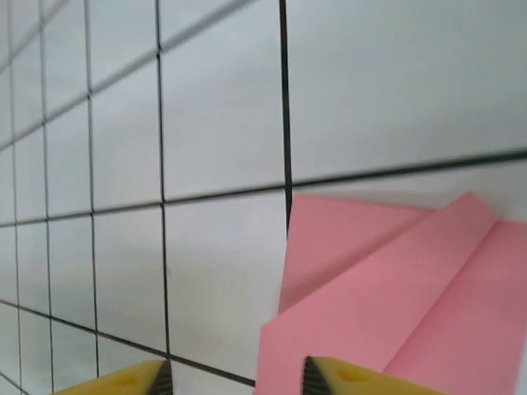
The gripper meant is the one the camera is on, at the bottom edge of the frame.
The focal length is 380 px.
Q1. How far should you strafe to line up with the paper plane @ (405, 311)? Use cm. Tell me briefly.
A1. About 6.5 centimeters right, I think.

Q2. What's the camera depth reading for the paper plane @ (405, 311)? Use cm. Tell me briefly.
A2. Depth: 14.6 centimeters.

